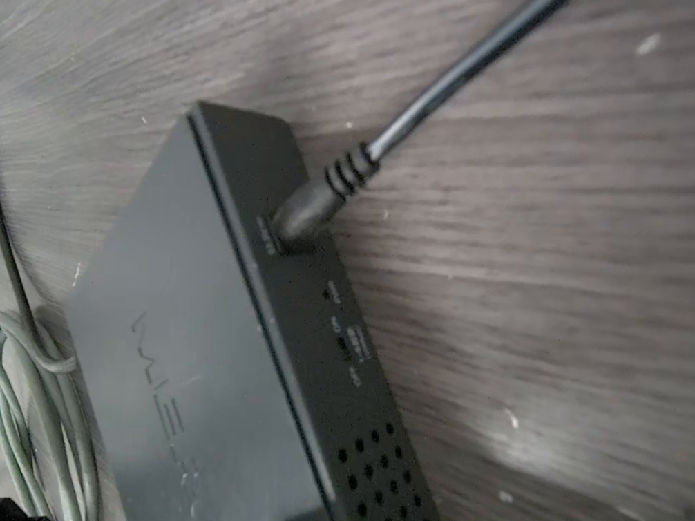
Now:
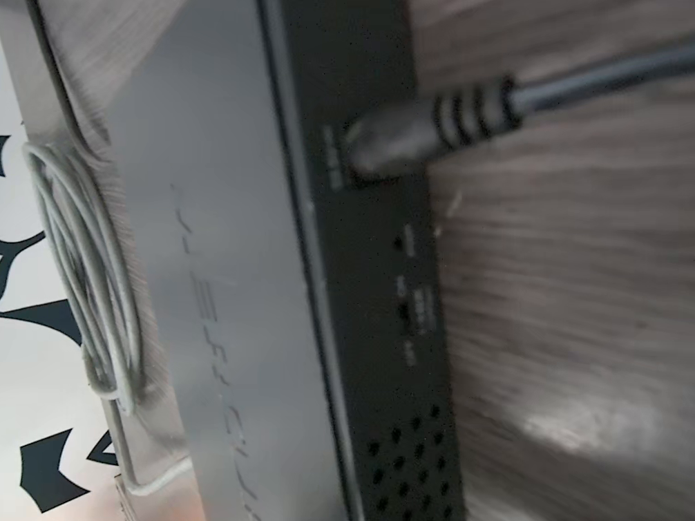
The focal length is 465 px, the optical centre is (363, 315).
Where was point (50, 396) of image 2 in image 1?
out of view
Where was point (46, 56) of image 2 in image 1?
out of view
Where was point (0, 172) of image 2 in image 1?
out of view
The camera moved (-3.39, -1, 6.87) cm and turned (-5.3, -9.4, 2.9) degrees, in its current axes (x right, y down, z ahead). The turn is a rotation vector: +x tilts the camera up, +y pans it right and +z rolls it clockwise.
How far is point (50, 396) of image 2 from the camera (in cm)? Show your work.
Same point in image 1: out of view, so can't triangulate
Depth by eye ≈ 60.9 cm
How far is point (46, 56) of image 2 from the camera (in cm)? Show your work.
Same point in image 1: out of view, so can't triangulate
Depth by eye ≈ 29.0 cm
